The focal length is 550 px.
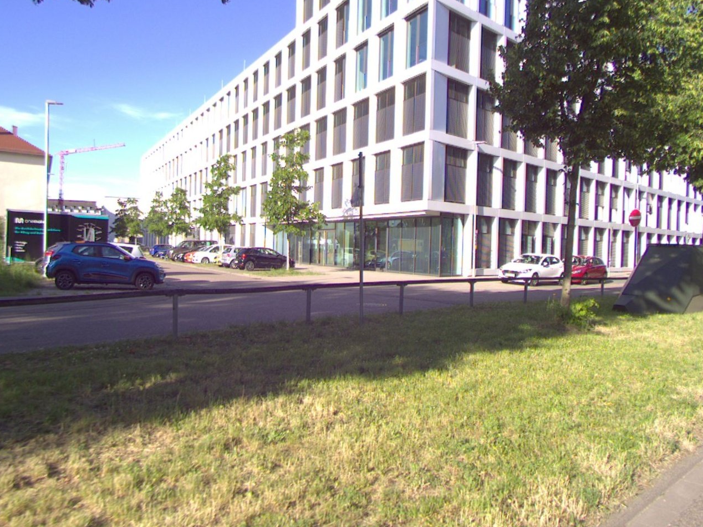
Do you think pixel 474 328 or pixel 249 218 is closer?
pixel 474 328

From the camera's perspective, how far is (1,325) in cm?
896

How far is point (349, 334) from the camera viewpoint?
821 centimetres

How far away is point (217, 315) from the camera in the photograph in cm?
1082

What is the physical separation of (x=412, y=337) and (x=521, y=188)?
28920 millimetres

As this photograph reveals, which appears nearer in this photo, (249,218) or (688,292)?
(688,292)

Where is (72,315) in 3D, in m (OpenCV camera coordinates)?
(-5.51, 0.98, 10.43)

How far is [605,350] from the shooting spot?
25.3 ft

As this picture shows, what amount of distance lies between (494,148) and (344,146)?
30.8 ft

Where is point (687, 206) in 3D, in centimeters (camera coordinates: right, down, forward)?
(3297, -544, 5774)

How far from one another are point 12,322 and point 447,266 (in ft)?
76.7

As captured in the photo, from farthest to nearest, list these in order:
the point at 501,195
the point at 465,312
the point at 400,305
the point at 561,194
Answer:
1. the point at 561,194
2. the point at 501,195
3. the point at 400,305
4. the point at 465,312

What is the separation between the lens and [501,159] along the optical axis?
3264 cm

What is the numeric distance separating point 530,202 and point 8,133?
212 feet

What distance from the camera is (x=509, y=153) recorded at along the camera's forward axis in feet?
109

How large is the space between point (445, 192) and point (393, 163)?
3365mm

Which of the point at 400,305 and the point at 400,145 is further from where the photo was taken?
the point at 400,145

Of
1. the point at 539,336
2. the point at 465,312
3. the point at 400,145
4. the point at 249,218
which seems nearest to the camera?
the point at 539,336

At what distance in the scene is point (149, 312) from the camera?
11.1m

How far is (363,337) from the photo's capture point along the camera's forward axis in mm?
7986

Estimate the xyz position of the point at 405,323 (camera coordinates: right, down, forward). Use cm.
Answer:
(87, 95, 921)

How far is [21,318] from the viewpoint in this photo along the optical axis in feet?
32.1

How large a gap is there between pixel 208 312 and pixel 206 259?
105ft
